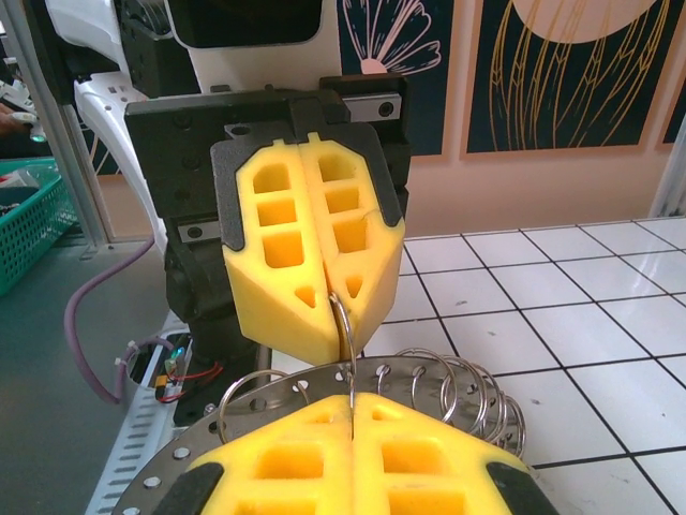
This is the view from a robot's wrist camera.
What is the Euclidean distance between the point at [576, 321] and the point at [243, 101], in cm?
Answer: 48.4 centimetres
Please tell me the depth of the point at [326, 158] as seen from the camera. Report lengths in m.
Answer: 0.129 metres
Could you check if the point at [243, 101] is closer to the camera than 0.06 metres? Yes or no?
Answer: no
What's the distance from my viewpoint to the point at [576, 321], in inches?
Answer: 19.4 inches
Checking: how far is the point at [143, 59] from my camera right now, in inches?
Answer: 9.6 inches
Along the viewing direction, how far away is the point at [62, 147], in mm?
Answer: 611 millimetres
